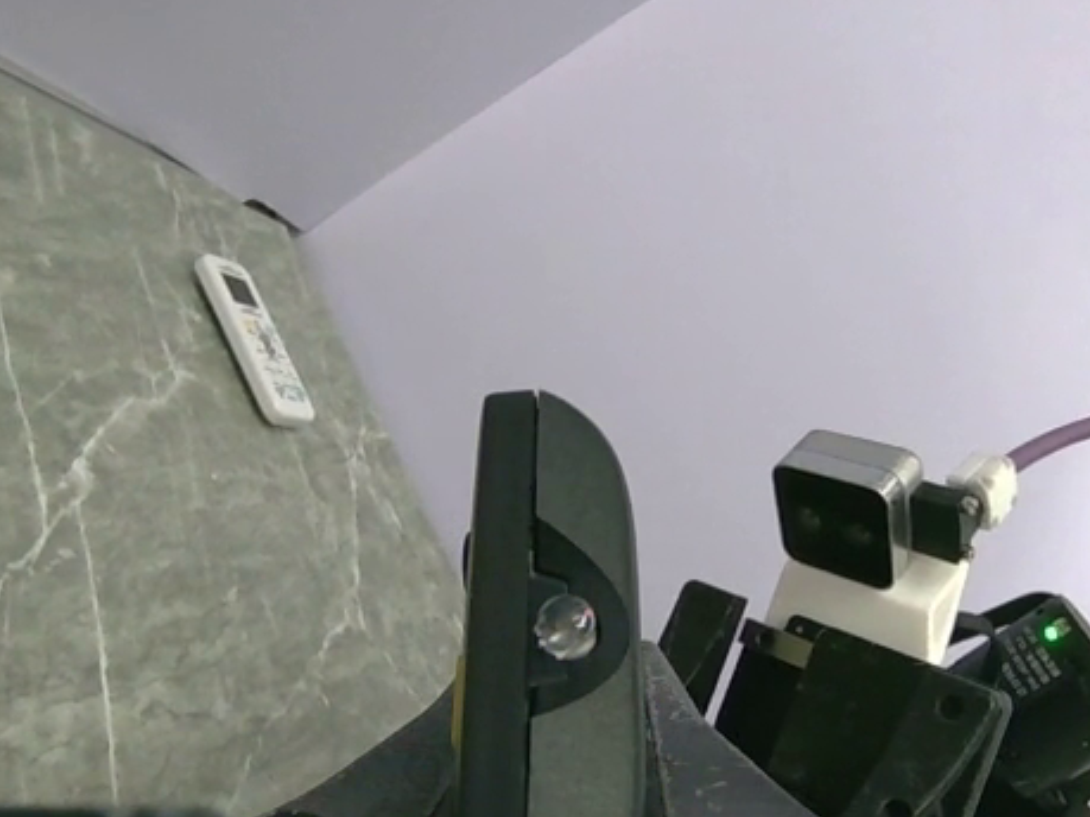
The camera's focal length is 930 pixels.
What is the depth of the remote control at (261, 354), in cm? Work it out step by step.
Real size ≈ 13.7 cm
Opposite edges: (213, 254), (295, 425)
Size in pixels = √((295 − 213)² + (425 − 254)²) = 190 px
Depth = focal length × real size / size in pixels = 930 × 13.7 / 190 = 67.1 cm
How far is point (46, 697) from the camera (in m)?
0.391
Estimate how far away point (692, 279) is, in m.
0.809
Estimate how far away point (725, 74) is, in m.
0.797
